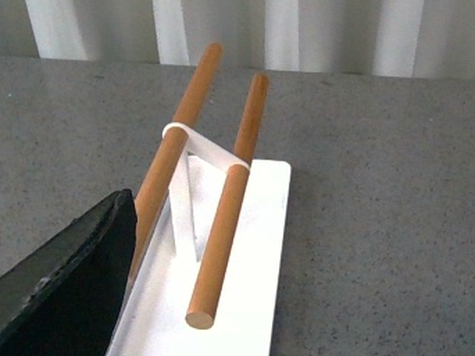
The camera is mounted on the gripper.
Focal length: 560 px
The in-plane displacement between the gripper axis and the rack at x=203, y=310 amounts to 60 mm to the left and 162 mm down.
